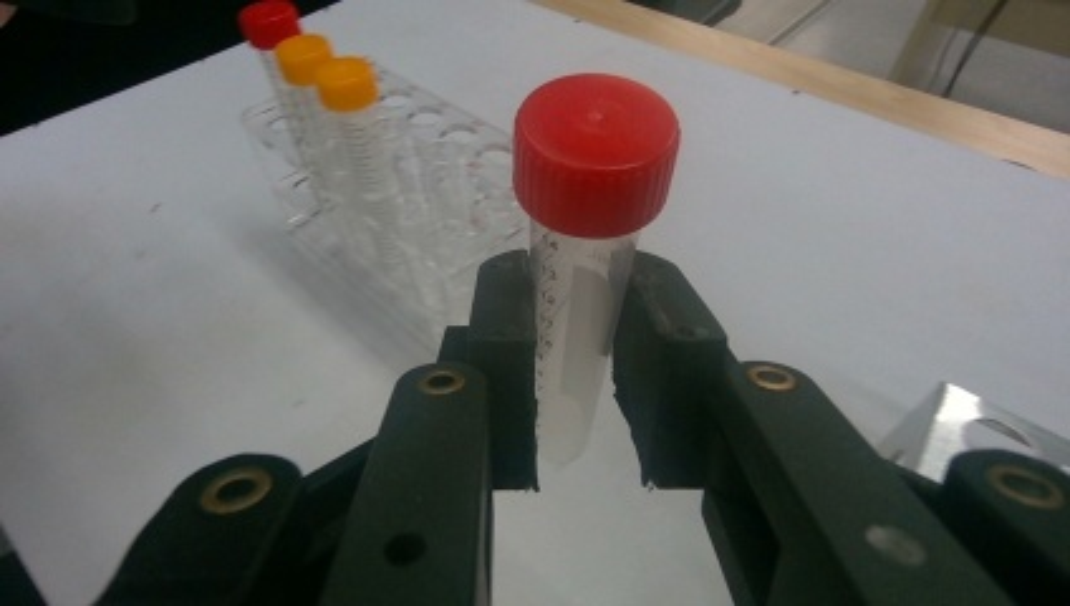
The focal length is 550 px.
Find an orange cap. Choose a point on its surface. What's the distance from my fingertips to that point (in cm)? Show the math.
Where the fingertips would meet: pixel (577, 345), depth ≈ 11.2 cm
Orange cap: pixel (346, 87), depth ≈ 18.8 cm
Forward = object depth − fingertip depth = 18.8 − 11.2 = 7.6 cm
Right of the fingertips ≈ -7.3 cm
Down from the fingertips ≈ -8.3 cm
Straight-line distance = √(forward² + right² + down²) = √(7.6² + (-7.3)² + (-8.3)²) = 13.4 cm
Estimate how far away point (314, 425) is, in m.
0.237
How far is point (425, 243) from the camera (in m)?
0.209
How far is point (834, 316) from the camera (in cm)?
27.1
